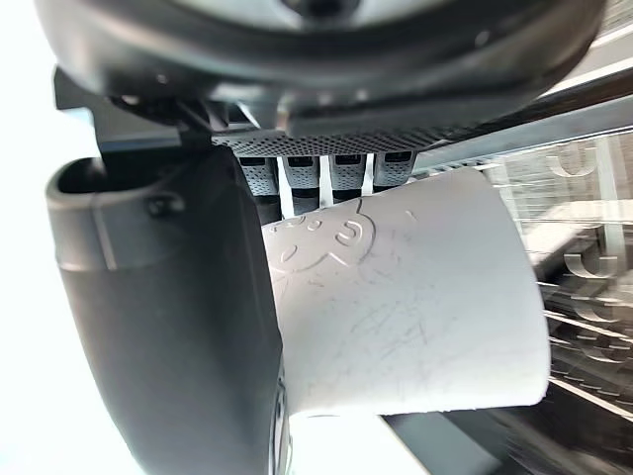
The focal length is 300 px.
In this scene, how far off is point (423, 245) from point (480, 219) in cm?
1.7

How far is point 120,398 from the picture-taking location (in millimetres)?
55

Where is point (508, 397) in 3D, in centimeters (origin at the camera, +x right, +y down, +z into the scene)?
(4.7, 3.8, 7.5)

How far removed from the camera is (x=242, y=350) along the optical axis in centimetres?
6.2

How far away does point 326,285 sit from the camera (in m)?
0.09

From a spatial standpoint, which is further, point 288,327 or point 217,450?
point 288,327

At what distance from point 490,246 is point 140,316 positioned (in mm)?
80

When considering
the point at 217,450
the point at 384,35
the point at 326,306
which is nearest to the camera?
the point at 384,35

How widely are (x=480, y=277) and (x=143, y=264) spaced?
7.5cm

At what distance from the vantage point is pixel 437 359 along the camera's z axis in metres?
0.08

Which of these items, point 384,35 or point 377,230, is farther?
point 377,230

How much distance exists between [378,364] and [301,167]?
71mm

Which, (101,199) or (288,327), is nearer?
(101,199)

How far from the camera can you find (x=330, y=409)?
7.8 centimetres

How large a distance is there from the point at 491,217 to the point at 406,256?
0.03m

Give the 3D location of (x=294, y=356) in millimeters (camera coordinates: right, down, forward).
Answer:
(-8, 32, 84)

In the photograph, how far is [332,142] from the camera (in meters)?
0.07

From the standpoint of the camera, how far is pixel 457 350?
75mm

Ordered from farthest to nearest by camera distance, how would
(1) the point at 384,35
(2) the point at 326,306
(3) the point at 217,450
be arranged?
(2) the point at 326,306 > (3) the point at 217,450 > (1) the point at 384,35

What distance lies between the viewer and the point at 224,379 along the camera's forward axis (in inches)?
2.35

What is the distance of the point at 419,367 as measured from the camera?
0.08m

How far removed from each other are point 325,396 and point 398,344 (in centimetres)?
2.3

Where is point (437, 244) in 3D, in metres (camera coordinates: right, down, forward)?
(0.032, 0.001, 0.083)
